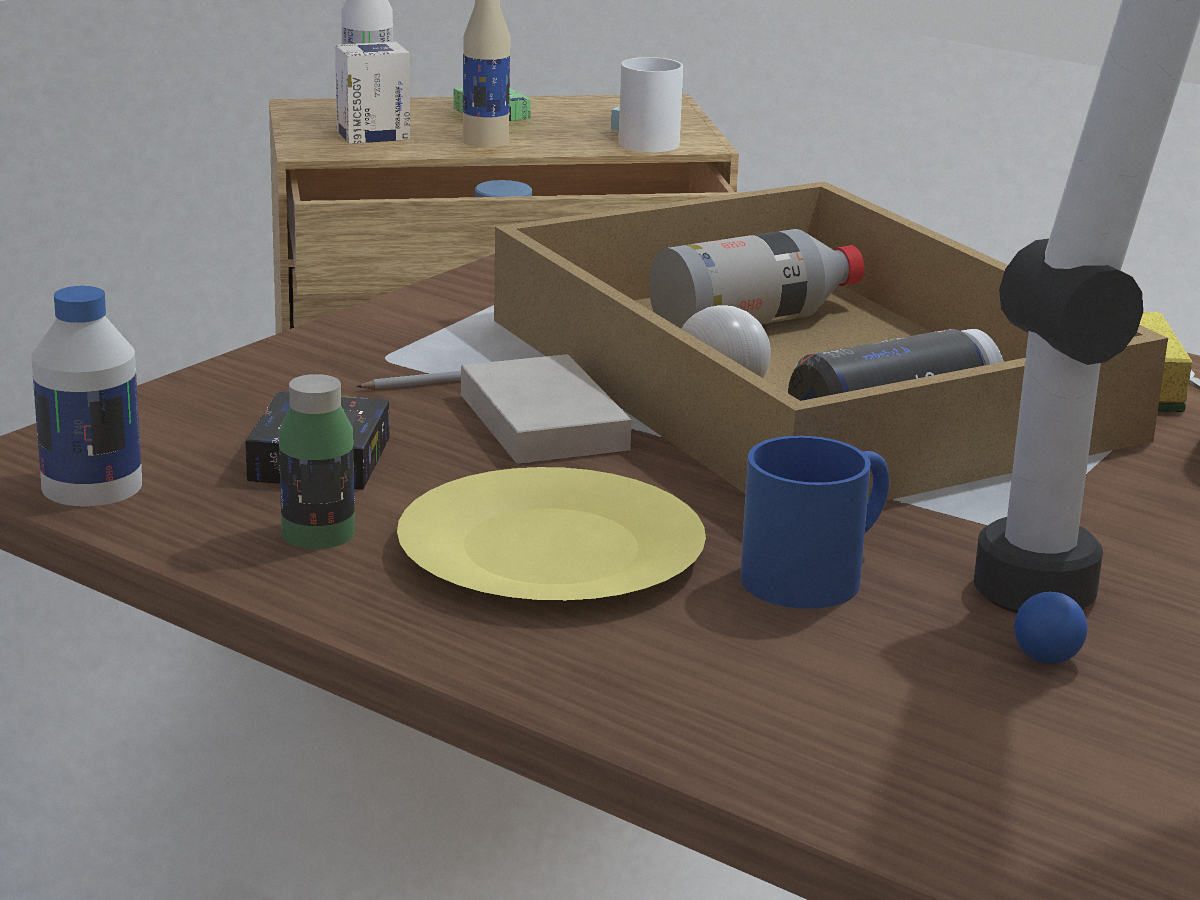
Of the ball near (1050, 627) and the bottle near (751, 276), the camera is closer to the ball.
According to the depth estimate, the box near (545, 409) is 5 feet from the camera.
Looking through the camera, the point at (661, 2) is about 22 feet away.
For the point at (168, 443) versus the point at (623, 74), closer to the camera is the point at (168, 443).
